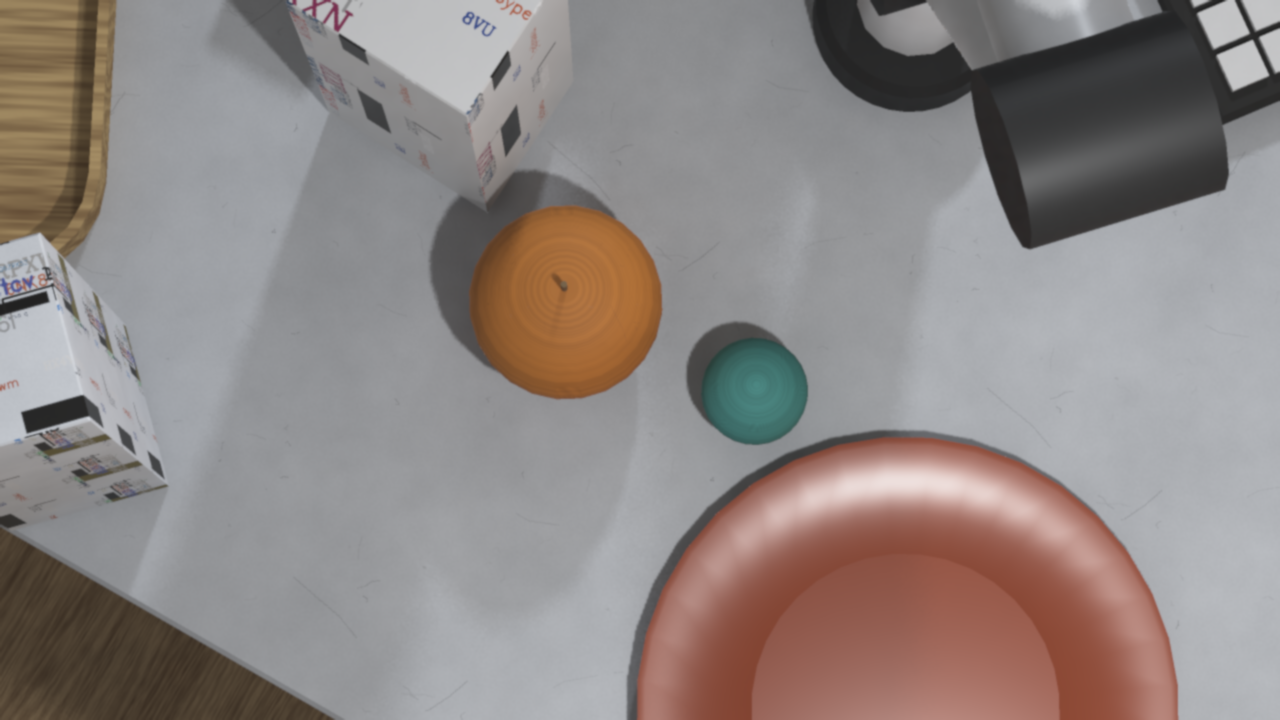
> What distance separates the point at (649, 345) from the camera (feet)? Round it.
5
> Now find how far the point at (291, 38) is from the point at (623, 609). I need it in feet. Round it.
1
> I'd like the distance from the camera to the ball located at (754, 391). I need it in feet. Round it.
5
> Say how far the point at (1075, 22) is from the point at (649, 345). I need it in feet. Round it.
1
